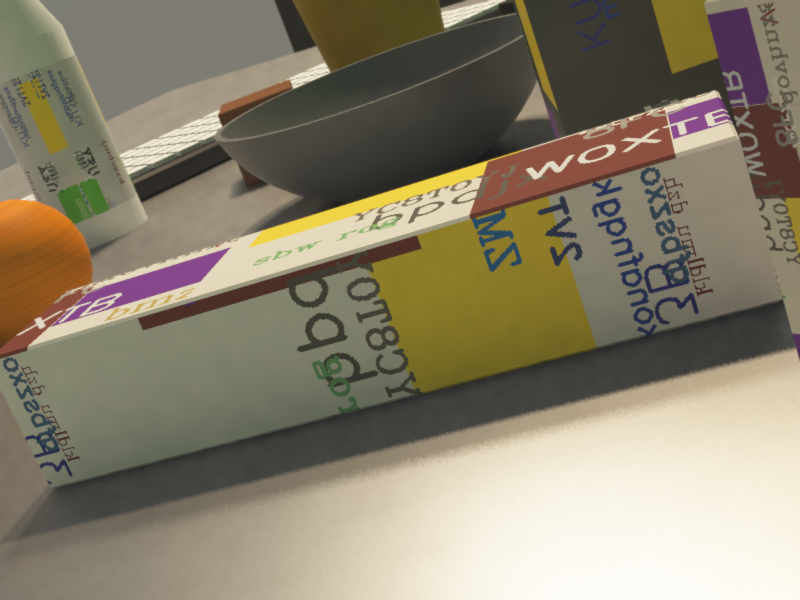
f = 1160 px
The depth of the bowl at 393,124 is 42 centimeters.
The surface at 347,164 is at a depth of 44 centimeters.
The depth of the box at 398,295 is 26 centimeters.
Along the camera's viewing axis, the surface at 238,401 is 28 centimeters out.
Of the two, the surface at 664,100 and the surface at 569,348, the one nearest the camera is the surface at 569,348.
The Euclidean distance from the bowl at 393,124 to the box at 398,295 measures 17 centimeters.
